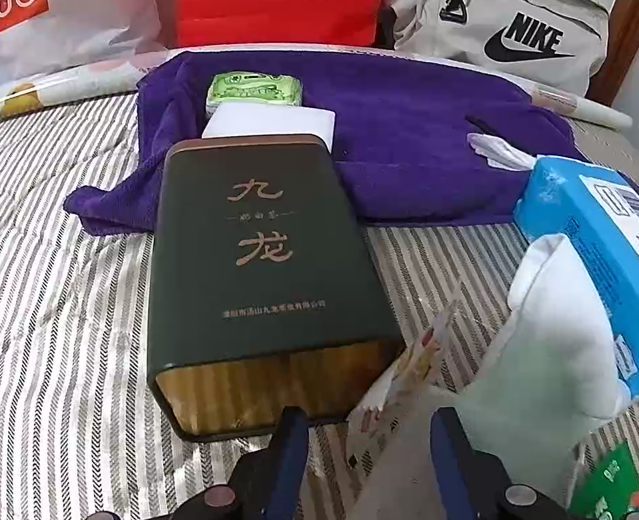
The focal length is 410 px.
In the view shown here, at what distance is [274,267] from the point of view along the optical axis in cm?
13.1

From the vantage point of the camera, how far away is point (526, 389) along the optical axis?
144mm

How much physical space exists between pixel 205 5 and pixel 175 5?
3.9cm

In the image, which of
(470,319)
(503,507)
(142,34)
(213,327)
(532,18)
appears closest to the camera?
(503,507)

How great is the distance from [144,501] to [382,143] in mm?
282

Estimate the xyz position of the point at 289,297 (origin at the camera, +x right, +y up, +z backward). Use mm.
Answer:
(-9, -11, -123)

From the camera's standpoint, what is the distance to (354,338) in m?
0.116

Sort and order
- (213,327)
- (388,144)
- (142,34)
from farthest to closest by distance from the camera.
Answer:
(142,34) > (388,144) > (213,327)

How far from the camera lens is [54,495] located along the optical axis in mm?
121

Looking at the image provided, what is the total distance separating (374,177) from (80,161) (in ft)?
0.737

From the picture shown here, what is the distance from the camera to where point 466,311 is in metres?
0.210

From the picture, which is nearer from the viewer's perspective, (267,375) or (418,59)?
(267,375)

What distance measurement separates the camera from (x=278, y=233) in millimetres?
142

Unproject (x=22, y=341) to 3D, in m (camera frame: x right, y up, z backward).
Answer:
(-0.154, -0.035, -0.167)

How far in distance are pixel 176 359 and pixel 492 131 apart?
0.354 metres

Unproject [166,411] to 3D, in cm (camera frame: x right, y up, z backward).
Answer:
(-5.2, -4.8, -12.2)

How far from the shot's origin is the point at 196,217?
0.145m

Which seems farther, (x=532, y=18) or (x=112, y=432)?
(x=532, y=18)

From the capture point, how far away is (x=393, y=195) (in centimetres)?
22.9

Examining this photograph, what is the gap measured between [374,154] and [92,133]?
0.775 feet

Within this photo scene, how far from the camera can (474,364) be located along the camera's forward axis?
0.186m

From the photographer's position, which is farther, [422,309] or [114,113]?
[114,113]

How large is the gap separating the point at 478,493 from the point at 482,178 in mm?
209
